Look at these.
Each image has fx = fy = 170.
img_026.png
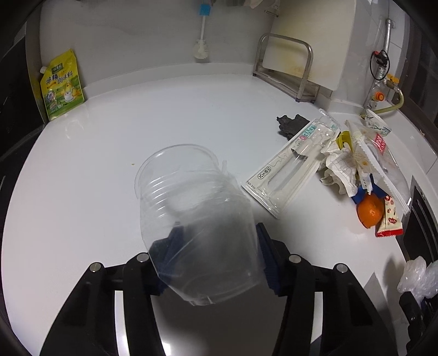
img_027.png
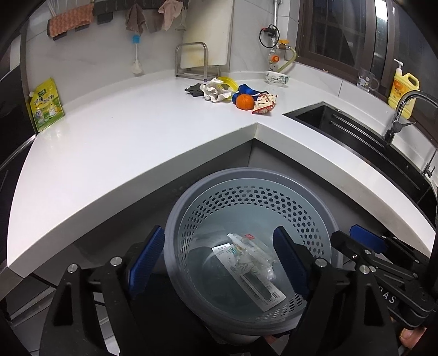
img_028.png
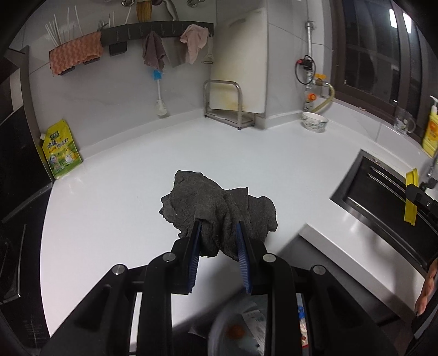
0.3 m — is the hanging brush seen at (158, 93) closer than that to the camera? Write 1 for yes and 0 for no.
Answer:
0
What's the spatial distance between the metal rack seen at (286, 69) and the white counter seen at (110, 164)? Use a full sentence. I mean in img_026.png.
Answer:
The straight-line distance between the metal rack seen at (286, 69) and the white counter seen at (110, 164) is 0.470 m.
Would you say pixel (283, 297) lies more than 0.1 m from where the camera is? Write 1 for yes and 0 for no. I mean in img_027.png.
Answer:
1
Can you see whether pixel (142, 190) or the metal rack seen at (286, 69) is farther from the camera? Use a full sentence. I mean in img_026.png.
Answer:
Measured from the camera, the farther of pixel (142, 190) and the metal rack seen at (286, 69) is the metal rack seen at (286, 69).
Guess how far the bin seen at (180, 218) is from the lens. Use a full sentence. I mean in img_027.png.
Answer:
The range from the camera to the bin seen at (180, 218) is 0.229 m.
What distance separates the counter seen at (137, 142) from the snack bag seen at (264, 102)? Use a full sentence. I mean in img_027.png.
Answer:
The counter seen at (137, 142) and the snack bag seen at (264, 102) are 0.263 m apart.
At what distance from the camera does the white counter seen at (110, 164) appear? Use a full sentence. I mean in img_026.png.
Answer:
The estimated depth of the white counter seen at (110, 164) from the camera is 0.175 m.
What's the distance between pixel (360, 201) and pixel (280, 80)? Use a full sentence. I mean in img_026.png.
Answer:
The distance of pixel (360, 201) from pixel (280, 80) is about 0.403 m.
